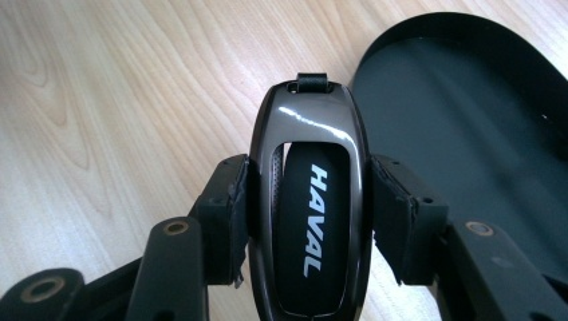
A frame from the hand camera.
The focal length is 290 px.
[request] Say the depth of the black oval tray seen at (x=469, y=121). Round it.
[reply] 9 inches
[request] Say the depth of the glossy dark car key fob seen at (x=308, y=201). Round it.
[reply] 3 inches
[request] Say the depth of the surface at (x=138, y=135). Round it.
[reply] 9 inches
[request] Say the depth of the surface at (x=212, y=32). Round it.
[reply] 9 inches
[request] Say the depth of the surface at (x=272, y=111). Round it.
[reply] 3 inches
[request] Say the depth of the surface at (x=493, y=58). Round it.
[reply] 9 inches
